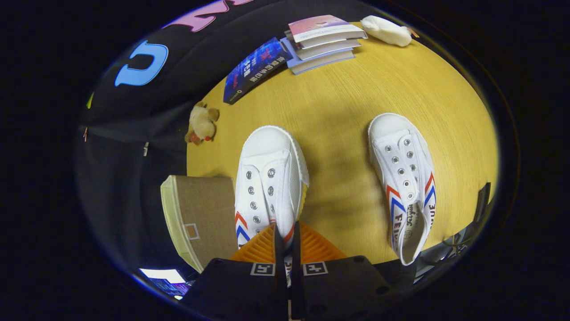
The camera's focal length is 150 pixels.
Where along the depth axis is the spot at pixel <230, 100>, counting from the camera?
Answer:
approx. 39.8 cm
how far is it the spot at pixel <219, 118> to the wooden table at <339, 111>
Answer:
approx. 41.7 cm
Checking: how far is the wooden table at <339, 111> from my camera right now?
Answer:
approx. 23.7 cm
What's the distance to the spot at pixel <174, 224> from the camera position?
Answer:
approx. 31.6 cm
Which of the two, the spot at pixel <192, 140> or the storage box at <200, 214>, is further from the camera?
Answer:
the spot at pixel <192, 140>
